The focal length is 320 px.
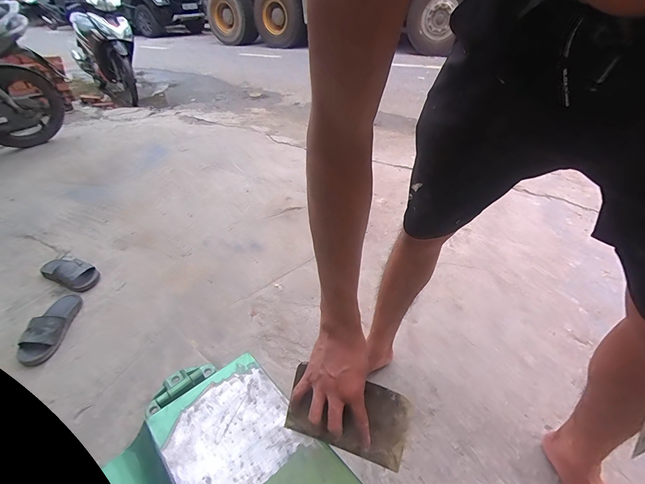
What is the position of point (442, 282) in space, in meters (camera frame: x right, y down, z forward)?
(0.418, 0.140, 1.107)

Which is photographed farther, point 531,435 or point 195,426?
point 531,435

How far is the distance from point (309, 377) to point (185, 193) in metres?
1.479

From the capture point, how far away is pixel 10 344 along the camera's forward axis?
945 millimetres

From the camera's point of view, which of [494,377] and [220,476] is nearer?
[220,476]

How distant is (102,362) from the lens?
34.91 inches

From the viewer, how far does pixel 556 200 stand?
1801mm

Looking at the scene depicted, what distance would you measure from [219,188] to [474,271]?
128.6 cm

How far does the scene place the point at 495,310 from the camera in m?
1.010

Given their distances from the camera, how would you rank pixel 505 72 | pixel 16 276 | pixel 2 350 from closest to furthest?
pixel 505 72, pixel 2 350, pixel 16 276

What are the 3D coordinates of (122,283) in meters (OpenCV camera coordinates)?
(-0.714, 0.149, 1.139)

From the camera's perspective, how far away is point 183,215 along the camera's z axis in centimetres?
150.3

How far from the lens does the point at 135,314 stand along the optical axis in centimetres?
102.0

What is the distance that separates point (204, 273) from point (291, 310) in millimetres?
388

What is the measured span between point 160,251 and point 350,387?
3.652 ft

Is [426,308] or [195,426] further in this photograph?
[426,308]

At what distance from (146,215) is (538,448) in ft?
5.431

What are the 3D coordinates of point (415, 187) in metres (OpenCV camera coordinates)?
(0.175, -0.101, 0.596)

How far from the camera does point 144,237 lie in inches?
53.75

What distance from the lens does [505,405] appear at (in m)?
0.779

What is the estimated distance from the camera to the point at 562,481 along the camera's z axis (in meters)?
0.636

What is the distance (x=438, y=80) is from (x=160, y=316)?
99.6cm

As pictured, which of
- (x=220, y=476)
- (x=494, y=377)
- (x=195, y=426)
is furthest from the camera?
(x=494, y=377)
